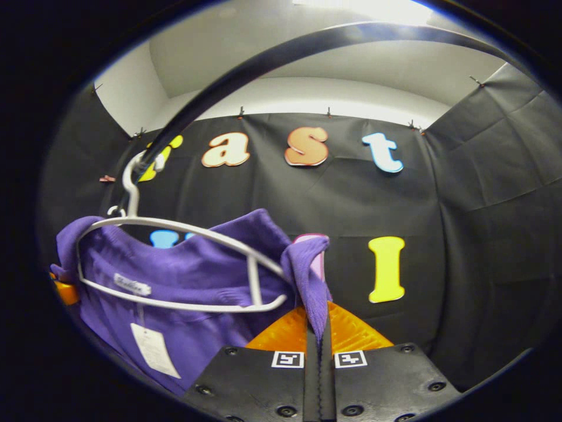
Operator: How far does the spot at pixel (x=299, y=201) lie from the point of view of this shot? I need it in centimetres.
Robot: 71.0 cm.
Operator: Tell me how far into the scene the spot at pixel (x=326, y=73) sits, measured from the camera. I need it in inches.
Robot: 59.6 in.
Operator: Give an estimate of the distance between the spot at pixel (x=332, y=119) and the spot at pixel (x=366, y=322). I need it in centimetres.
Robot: 111.8 cm.
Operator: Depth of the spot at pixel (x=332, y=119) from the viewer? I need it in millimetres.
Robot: 899 mm.
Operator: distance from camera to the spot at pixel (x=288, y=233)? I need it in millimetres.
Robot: 665 mm.
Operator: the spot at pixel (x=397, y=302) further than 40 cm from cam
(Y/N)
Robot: Y.
